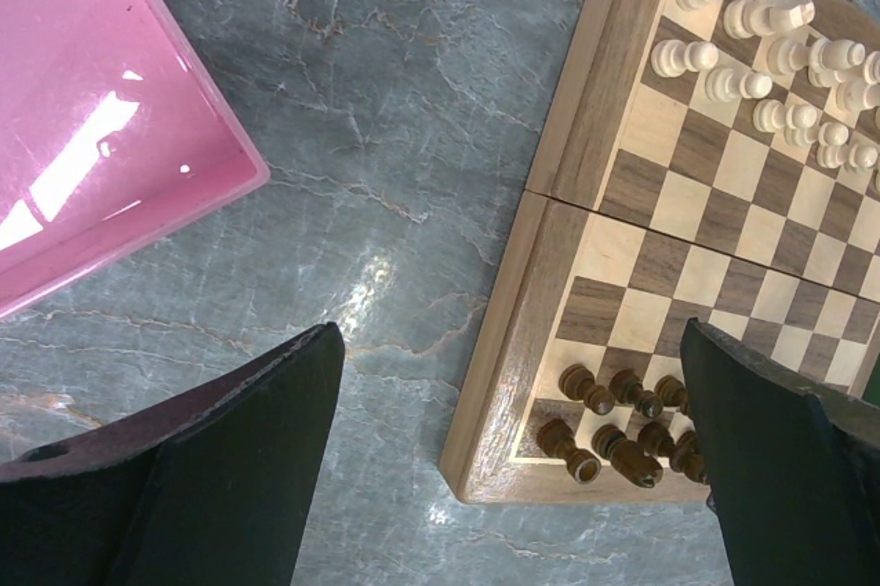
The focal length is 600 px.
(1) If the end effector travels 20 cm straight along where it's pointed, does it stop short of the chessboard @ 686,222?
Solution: no
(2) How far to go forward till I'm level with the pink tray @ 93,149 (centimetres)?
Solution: ~6.8 cm
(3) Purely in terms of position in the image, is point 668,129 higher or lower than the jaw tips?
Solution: higher
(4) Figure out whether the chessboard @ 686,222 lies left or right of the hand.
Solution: right
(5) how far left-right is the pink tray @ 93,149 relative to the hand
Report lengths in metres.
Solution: 0.135 m to the left
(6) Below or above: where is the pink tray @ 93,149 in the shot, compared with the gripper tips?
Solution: above
